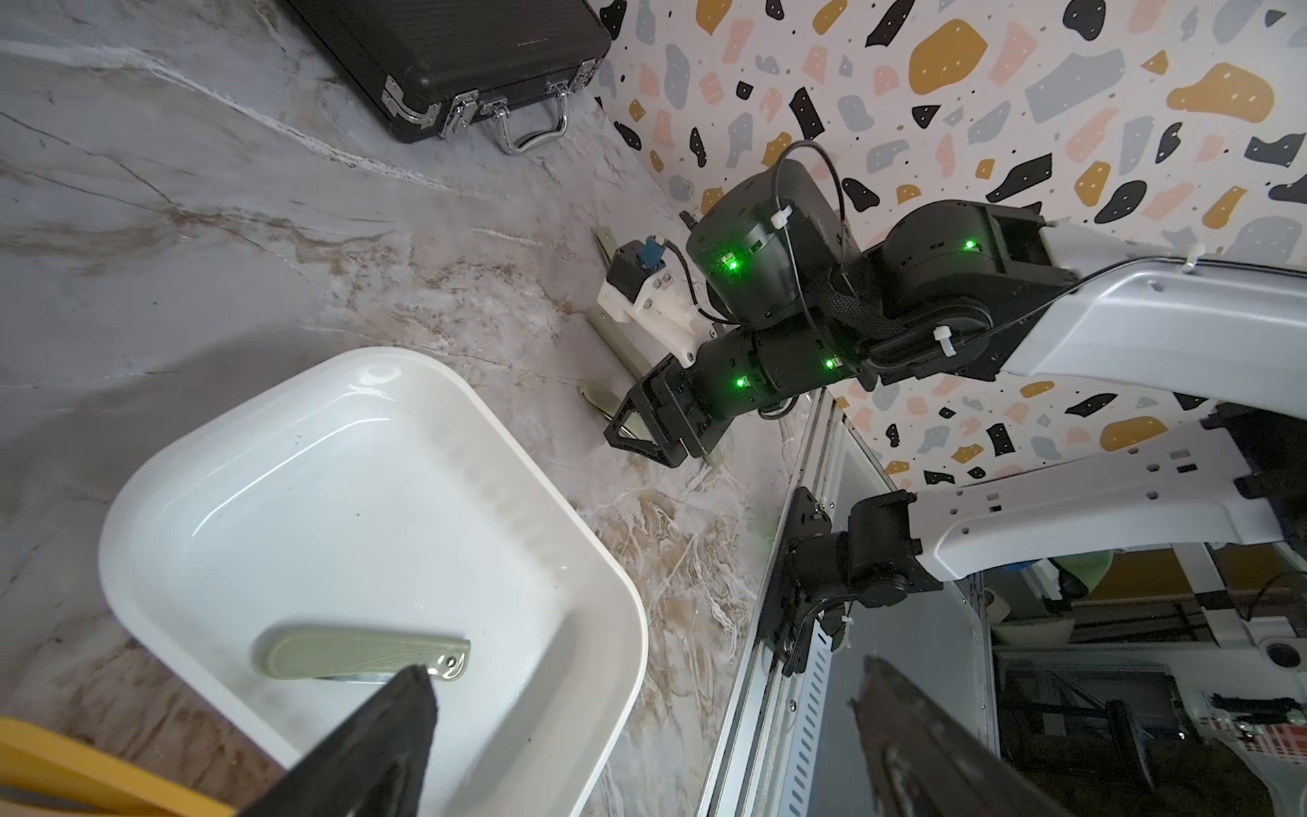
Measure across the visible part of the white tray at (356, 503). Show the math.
True span ≈ 24.5 cm
Edge pixels: (204, 425), (599, 772)
Span in the image = √((599 - 204)² + (772 - 425)²) = 526 px
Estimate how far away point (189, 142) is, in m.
0.273
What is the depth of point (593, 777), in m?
0.246
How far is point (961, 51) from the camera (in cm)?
45.5
